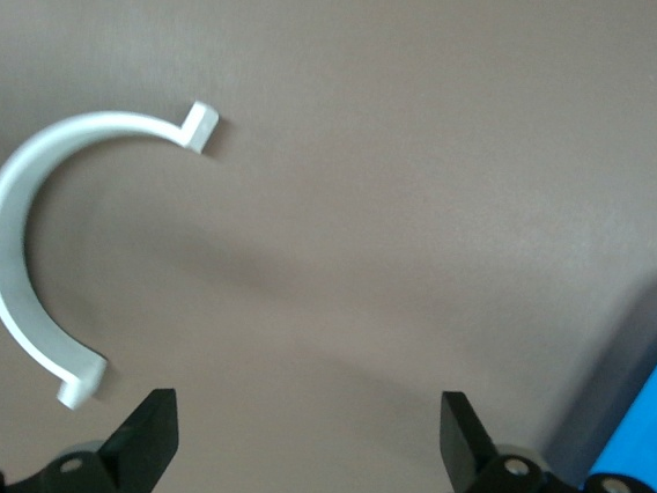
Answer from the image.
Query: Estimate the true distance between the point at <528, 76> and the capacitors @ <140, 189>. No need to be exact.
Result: No capacitors in view, so I can't say.
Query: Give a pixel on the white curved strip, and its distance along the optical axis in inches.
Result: <15, 252>, 11 inches
